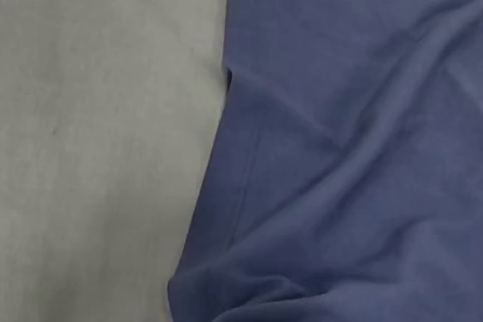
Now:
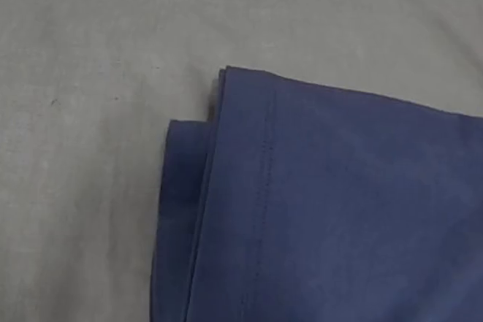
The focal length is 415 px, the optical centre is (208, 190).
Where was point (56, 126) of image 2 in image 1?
[59, 154]
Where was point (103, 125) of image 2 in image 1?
[100, 154]
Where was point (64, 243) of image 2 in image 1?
[63, 257]
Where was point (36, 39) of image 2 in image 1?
[43, 73]
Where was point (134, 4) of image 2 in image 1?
[132, 41]
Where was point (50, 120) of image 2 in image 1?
[54, 148]
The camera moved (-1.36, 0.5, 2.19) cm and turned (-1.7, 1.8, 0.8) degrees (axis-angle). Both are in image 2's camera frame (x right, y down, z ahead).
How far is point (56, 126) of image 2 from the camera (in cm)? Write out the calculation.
Same point in image 1: (59, 154)
Lens distortion: too large to triangulate
Estimated depth: about 16.1 cm
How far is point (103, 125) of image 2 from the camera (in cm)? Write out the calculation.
Same point in image 1: (100, 154)
Lens distortion: small
Without the rotation = (100, 154) rotated by (1.7, -1.8, -0.8) degrees = (85, 143)
Disparity in x = 85 - 103 = -18 px
Pixels from centre = 85 - 208 = -123 px
Depth = (focal length * move right - pixels from centre * move ahead) / disparity = (415 * (-1.36) - (-123) * 2.19) / (-18) = (-564.4 - (-269.37)) / (-18) = -295.03 / (-18) = 16.4 cm
